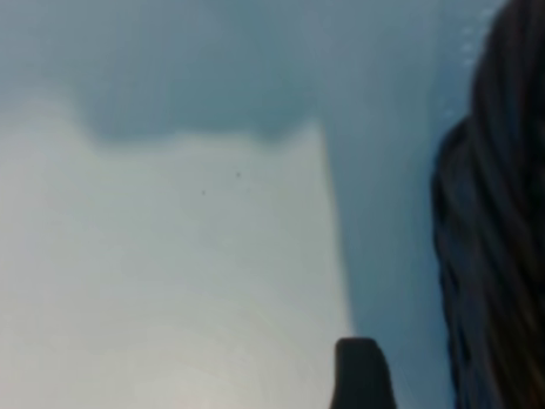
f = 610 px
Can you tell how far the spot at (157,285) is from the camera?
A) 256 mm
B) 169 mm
B
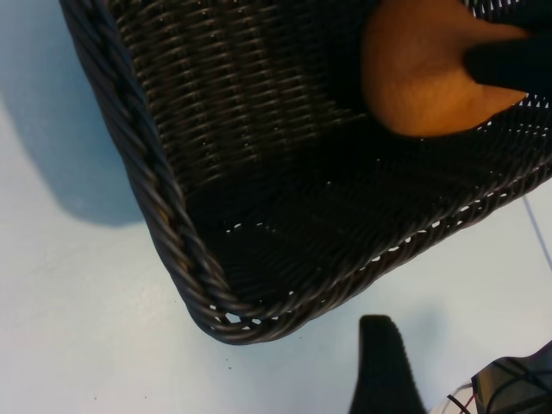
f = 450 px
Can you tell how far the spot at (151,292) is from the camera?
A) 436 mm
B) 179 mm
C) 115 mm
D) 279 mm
B
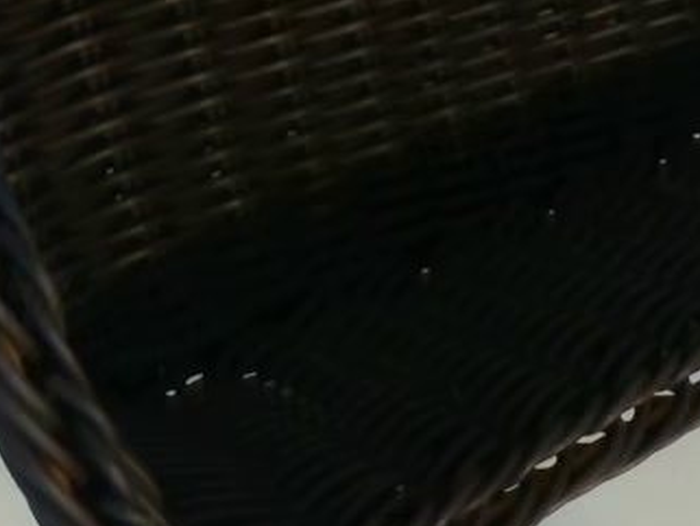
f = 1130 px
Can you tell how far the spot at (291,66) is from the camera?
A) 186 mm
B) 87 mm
A
